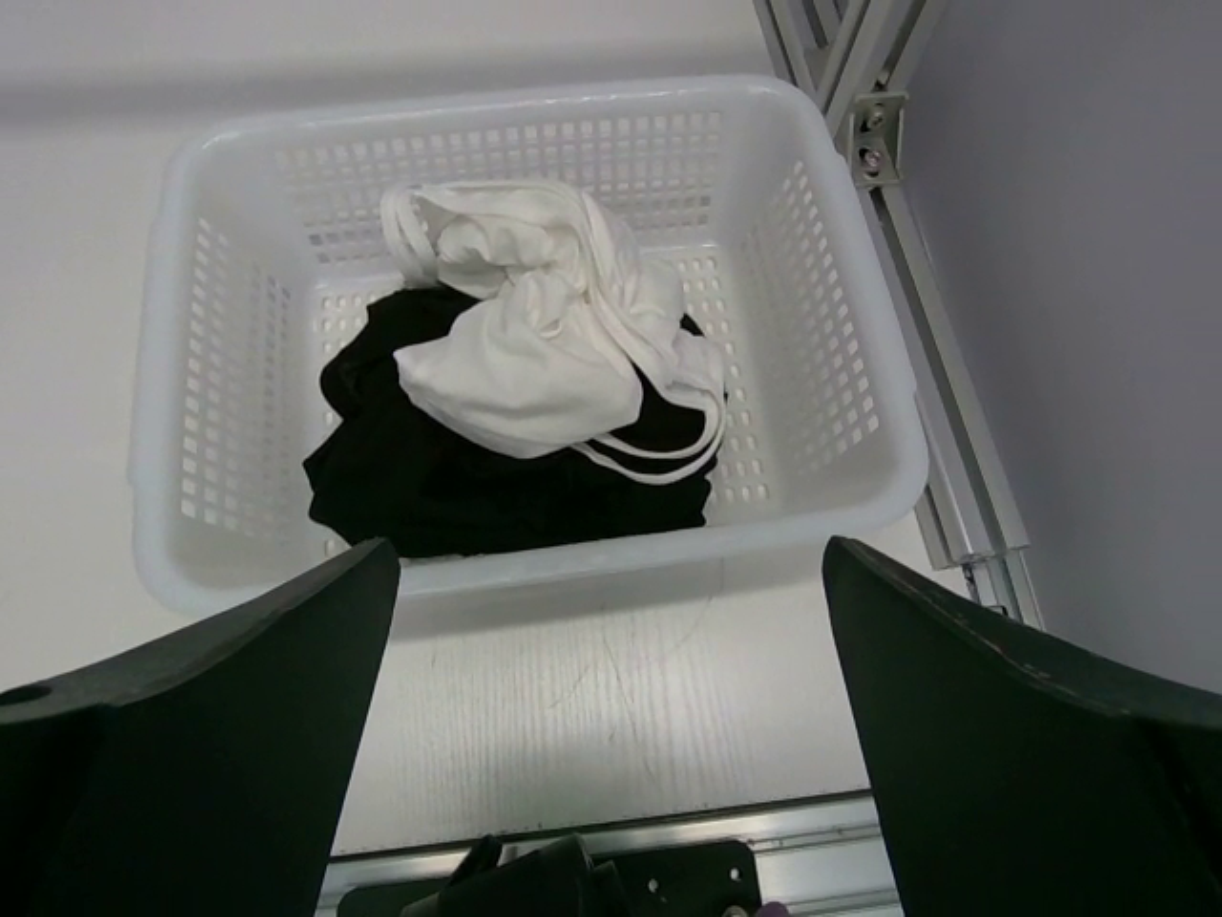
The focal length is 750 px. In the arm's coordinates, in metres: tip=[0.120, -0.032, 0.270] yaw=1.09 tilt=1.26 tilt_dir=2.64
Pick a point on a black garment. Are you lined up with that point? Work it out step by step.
Black garment: at (392, 476)
Where the gripper would land if it went straight down: (591, 686)
Gap right in the picture ~ -0.088 m
Gap up in the picture ~ 0.078 m
Picture right, in the arm's axes = (cos(yaw), sin(yaw)) = (cos(1.09), sin(1.09)) = (0.462, 0.887)
Picture up, in the arm's axes = (-sin(yaw), cos(yaw)) = (-0.887, 0.462)
Move = gap right * picture right + gap up * picture up = -0.088 * (0.462, 0.887) + 0.078 * (-0.887, 0.462) = (-0.110, -0.042) m
New position = tip + move = (0.120, -0.032) + (-0.110, -0.042) = (0.010, -0.074) m
Length of the move = sqrt((-0.110)**2 + (-0.042)**2) = 0.118 m
Lined up (within 0.02 m)? 0.118 >= 0.02, so no
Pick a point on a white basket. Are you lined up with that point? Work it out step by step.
White basket: at (722, 170)
Where the gripper would land if it went straight down: (591, 686)
Gap right in the picture ~ 0.077 m
Gap up in the picture ~ 0.292 m
Picture right, in the arm's axes = (cos(yaw), sin(yaw)) = (cos(1.09), sin(1.09)) = (0.462, 0.887)
Picture up, in the arm's axes = (-sin(yaw), cos(yaw)) = (-0.887, 0.462)
Move = gap right * picture right + gap up * picture up = 0.077 * (0.462, 0.887) + 0.292 * (-0.887, 0.462) = (-0.223, 0.203) m
New position = tip + move = (0.120, -0.032) + (-0.223, 0.203) = (-0.103, 0.171) m
Length of the move = sqrt((-0.223)**2 + 0.203**2) = 0.302 m
Lined up (within 0.02 m)? 0.302 >= 0.02, so no
